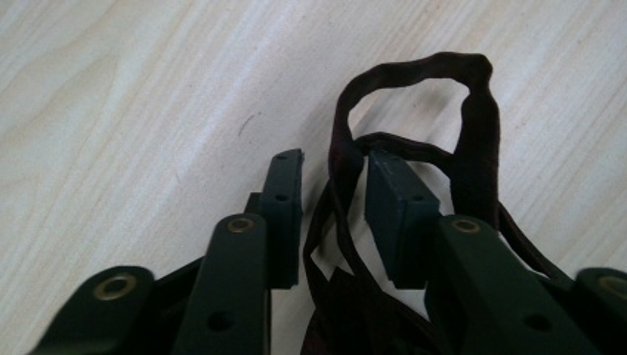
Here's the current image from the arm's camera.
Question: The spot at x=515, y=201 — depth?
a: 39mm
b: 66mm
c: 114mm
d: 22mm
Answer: c

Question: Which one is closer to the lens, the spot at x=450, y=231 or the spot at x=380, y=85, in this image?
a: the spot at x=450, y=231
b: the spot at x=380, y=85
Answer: a

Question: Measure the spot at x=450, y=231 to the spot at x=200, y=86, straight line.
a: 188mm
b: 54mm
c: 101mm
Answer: c

